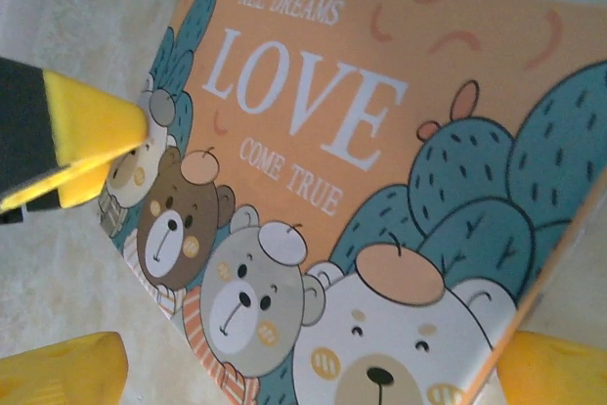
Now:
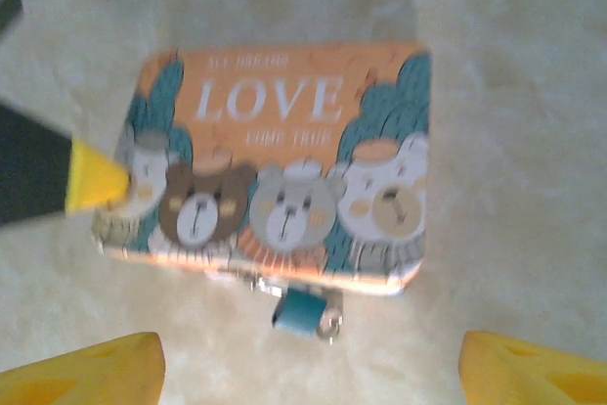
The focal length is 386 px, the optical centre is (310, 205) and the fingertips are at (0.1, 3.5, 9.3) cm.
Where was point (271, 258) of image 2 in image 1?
[203, 350]
